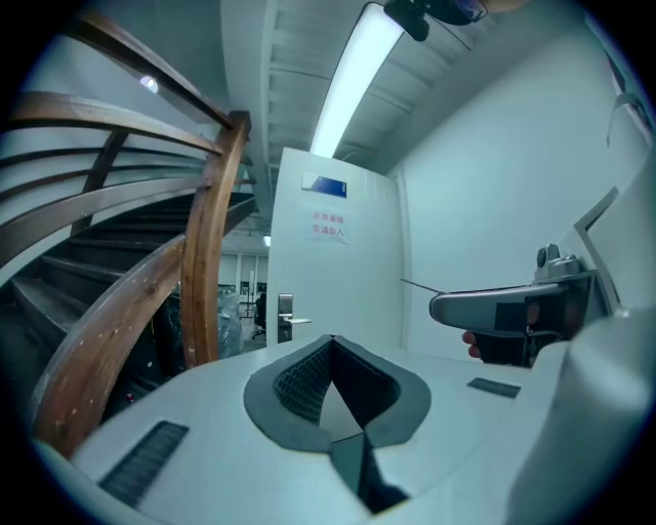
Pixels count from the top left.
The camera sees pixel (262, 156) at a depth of 122 cm.
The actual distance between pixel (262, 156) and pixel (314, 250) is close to 116 cm.
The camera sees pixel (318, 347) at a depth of 9 cm.
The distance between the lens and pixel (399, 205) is 105 cm.
